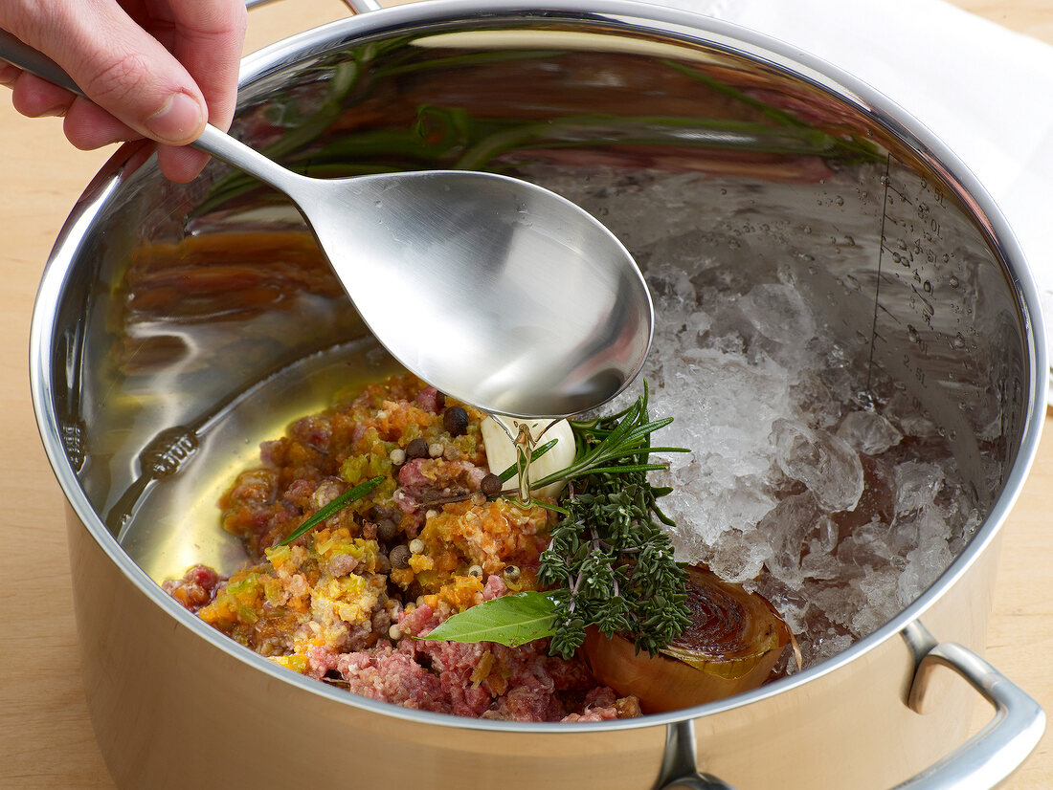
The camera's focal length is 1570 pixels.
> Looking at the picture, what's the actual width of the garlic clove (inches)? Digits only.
0.8
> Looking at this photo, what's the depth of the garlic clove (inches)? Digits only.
17.7
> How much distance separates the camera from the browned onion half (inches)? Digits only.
16.0
